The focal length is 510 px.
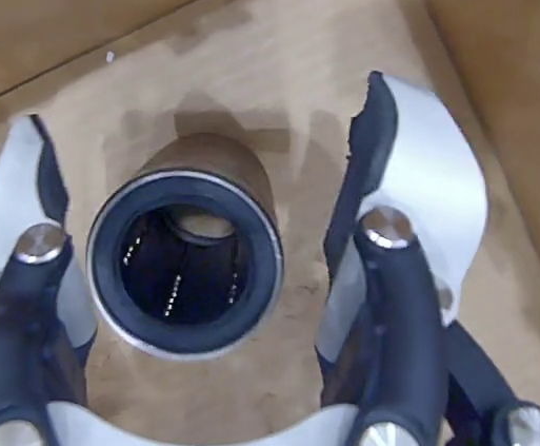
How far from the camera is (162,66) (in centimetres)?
18.5

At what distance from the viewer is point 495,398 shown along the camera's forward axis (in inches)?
3.22

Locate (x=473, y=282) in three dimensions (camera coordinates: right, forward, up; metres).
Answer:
(0.075, 0.203, -0.022)

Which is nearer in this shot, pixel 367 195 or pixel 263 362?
pixel 367 195

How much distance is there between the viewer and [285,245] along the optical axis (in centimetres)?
20.1

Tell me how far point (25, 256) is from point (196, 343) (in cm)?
5.7

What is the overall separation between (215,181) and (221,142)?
0.179 ft

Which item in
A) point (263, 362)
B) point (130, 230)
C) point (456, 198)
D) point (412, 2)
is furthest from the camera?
point (263, 362)

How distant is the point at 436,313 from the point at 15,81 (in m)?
0.168

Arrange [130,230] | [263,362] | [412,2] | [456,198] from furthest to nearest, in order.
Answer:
1. [263,362]
2. [412,2]
3. [130,230]
4. [456,198]

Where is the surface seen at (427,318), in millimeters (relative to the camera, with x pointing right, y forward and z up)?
(22, 77, -13)

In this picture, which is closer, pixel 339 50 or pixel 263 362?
pixel 339 50

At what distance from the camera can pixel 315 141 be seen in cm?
19.2

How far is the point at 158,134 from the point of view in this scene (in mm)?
191

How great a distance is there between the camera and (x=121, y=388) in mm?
215

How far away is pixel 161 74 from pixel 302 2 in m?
0.061

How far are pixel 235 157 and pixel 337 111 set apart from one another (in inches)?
2.16

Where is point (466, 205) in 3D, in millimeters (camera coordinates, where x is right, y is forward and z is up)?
(32, 88, 3)

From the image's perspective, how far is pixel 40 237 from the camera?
87 mm

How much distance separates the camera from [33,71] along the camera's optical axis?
17.3cm

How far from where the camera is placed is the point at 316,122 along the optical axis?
19.0 cm

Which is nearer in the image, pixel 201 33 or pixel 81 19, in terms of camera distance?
pixel 81 19
